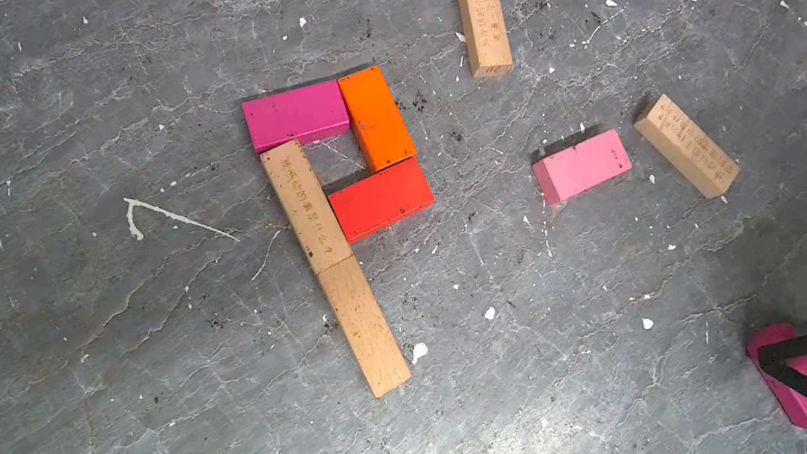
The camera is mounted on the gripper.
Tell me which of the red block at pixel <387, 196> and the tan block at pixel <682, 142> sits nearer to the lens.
red block
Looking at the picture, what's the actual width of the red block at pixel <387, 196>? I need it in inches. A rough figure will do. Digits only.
1
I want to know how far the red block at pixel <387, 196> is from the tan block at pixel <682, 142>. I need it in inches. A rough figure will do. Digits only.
8
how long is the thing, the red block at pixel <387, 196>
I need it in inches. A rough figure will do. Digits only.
2
